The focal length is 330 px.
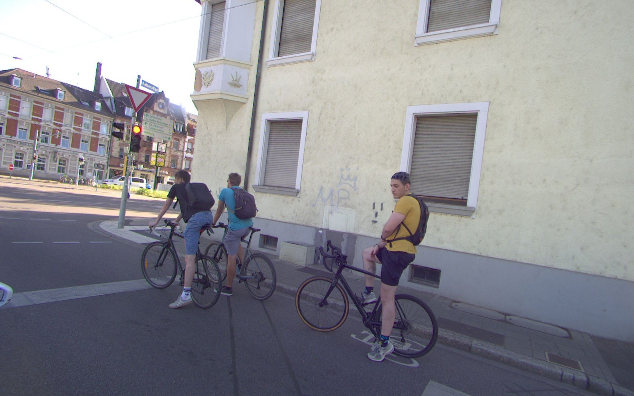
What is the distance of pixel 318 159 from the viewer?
7.92 m

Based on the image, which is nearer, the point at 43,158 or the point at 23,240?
the point at 23,240

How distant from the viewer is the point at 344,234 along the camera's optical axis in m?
7.39

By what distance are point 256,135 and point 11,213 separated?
838 centimetres

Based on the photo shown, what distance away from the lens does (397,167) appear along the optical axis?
6885 millimetres

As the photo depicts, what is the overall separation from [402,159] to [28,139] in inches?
2276

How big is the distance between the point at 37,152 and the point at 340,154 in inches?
2225

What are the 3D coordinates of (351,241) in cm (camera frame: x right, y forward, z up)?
(74, 727, -74)

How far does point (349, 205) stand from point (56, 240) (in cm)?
666

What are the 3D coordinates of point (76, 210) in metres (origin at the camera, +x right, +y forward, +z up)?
(-10.21, 13.77, -0.12)

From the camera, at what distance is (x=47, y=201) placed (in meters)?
15.2

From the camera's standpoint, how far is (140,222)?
12165 millimetres

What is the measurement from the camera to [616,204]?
16.7ft

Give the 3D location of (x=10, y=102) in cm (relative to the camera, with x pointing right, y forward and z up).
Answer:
(-4117, 4355, 1342)

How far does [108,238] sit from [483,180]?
903cm

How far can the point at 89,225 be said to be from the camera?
10.2 m

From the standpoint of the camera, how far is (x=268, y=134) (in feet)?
29.3

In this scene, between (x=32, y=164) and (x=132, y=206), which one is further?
(x=32, y=164)

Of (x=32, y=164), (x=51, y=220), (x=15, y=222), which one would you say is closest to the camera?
(x=15, y=222)

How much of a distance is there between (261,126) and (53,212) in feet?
29.5

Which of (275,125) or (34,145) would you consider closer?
(275,125)

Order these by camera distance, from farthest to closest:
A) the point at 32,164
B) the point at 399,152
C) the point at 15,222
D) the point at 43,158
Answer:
the point at 43,158 → the point at 32,164 → the point at 15,222 → the point at 399,152

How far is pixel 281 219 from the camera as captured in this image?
27.5 ft
